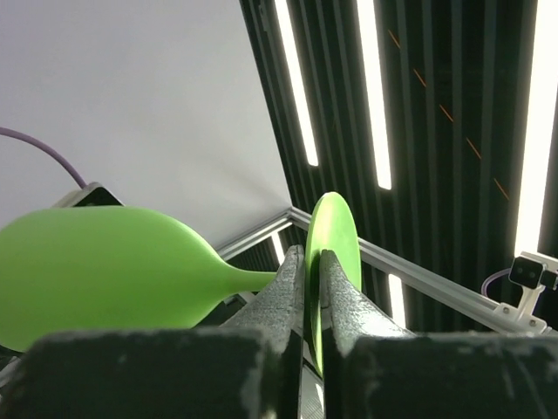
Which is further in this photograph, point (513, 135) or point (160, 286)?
point (513, 135)

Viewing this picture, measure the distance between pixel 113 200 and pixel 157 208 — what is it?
48.4 centimetres

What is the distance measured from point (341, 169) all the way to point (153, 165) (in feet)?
6.641

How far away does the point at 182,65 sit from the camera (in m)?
0.778

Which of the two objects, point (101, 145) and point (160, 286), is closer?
point (160, 286)

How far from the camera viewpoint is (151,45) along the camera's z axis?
73.8cm

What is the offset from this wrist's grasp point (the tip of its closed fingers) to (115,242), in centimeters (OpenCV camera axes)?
(-7.9, -0.6, 0.8)

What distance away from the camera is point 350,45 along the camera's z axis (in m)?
2.139

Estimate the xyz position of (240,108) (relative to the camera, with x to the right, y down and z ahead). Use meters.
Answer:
(-0.085, -0.228, 0.868)

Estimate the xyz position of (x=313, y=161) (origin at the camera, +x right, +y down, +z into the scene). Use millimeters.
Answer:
(272, -372, 2896)

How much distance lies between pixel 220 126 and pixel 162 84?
0.476 ft

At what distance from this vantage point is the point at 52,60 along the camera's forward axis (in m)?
0.669

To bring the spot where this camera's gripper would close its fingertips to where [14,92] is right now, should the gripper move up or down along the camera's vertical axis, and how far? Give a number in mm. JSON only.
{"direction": "up", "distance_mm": 207}

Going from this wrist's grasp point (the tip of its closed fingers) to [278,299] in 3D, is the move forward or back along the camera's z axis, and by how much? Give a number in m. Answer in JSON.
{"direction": "back", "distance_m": 0.053}

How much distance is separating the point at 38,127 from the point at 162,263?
2.169ft

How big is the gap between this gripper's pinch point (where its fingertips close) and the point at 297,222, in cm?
83.9

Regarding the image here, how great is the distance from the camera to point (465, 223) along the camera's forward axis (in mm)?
1954

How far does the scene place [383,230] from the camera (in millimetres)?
2596

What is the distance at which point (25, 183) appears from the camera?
0.700 meters

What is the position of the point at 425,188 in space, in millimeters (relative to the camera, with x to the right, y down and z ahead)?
(848, -118, 2093)

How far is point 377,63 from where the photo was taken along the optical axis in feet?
6.464

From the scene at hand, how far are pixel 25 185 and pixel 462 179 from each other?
1.789 metres

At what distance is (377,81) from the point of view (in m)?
2.021

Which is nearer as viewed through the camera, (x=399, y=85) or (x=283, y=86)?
(x=399, y=85)

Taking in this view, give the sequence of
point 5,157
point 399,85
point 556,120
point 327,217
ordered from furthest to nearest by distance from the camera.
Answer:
1. point 399,85
2. point 556,120
3. point 5,157
4. point 327,217

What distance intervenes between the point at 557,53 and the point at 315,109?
62.66 inches

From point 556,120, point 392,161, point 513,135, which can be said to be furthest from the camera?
point 392,161
